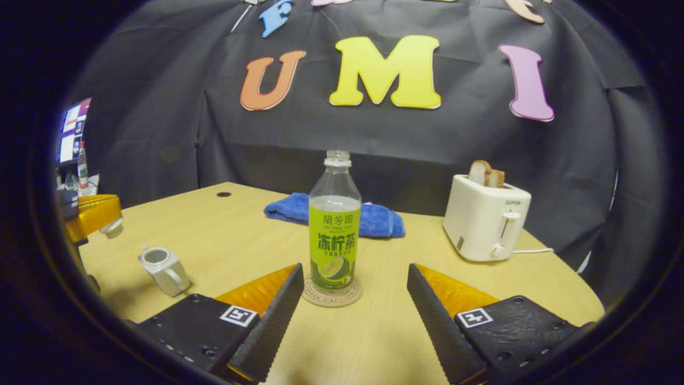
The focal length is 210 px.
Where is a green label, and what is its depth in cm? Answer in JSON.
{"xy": [333, 226], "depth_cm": 19.9}
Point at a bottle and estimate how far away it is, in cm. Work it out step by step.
Position in the image: (333, 195)
Edge pixels: (309, 221), (359, 221)
Span in pixels = 359 - 309 = 50 px
Real span: about 5.0 cm
Distance = focal length * real span / span in pixels = 210 * 5.0 / 50 = 21.0 cm
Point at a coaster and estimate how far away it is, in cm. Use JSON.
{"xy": [324, 299], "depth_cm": 22.0}
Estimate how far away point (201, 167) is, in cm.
73.6
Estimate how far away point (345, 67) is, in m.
0.569
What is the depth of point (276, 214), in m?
0.461
